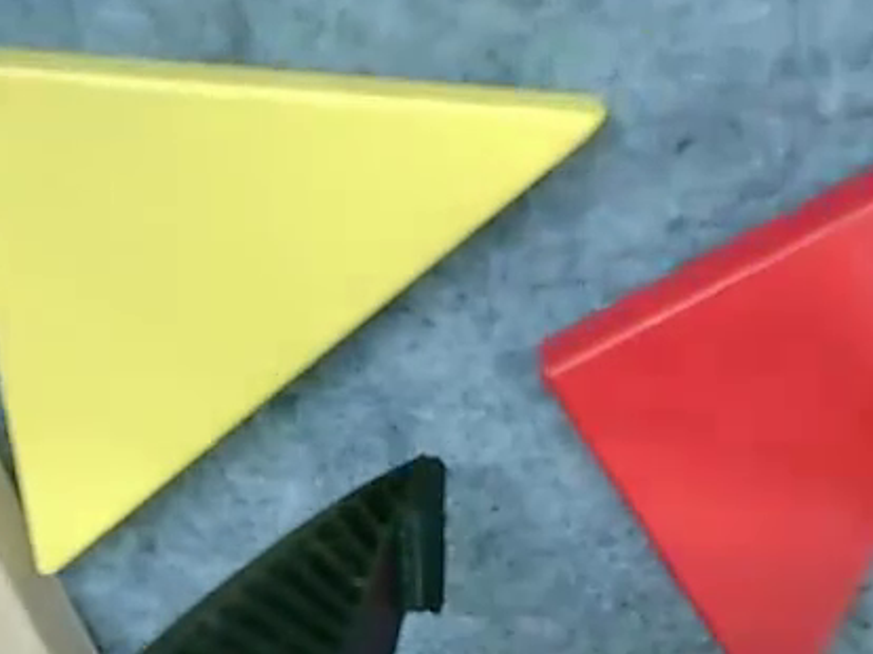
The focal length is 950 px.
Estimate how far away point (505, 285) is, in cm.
11.8
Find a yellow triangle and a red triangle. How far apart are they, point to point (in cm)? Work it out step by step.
Yellow triangle: at (188, 224), depth ≈ 10.7 cm
Red triangle: at (764, 397), depth ≈ 11.3 cm
Offset across the image ≈ 6.9 cm
Depth offset = 11.3 - 10.7 = 0.6 cm
Distance = sqrt(offset across the image^2 + depth offset^2) = sqrt(6.9^2 + 0.6^2) = 6.9 cm
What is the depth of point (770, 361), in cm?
11.1
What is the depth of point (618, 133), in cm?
10.9
